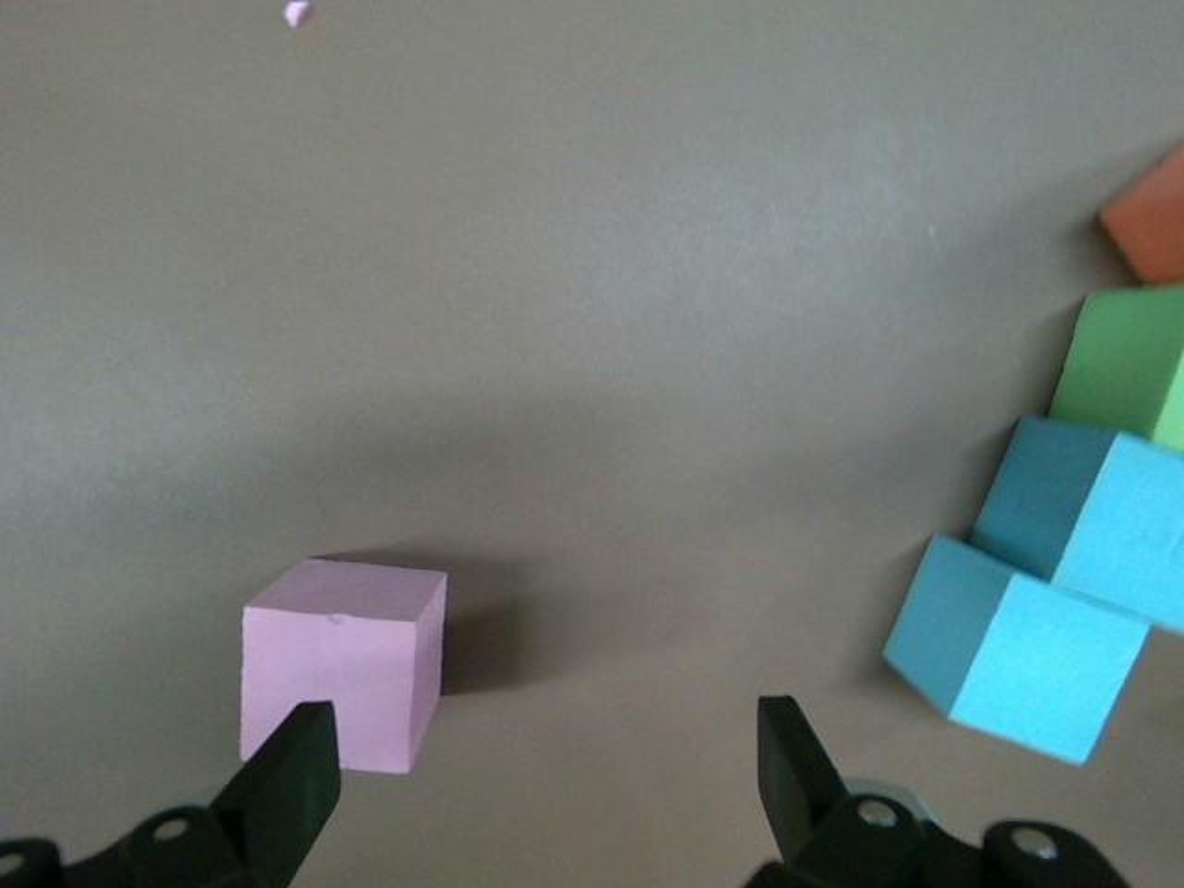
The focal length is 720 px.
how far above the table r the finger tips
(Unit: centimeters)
15.0cm.

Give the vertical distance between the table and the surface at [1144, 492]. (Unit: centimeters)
5.5cm.

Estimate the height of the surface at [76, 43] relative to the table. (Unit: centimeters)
0.0cm.

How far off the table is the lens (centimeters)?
30.5cm.

